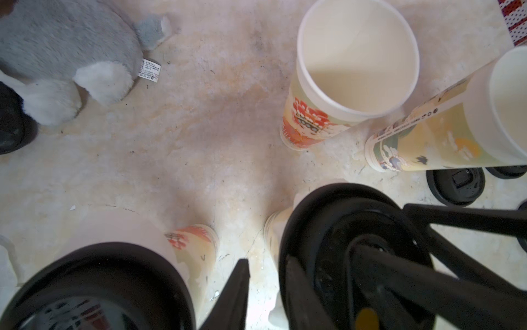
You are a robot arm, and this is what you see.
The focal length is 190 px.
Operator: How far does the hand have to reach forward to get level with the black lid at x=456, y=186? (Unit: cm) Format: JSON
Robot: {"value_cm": 18}
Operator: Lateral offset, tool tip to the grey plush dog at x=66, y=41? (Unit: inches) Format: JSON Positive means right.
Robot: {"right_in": -8}
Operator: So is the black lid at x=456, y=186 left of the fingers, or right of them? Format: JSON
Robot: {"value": "right"}
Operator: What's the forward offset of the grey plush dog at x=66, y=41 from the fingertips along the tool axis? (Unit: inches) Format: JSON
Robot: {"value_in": 6}
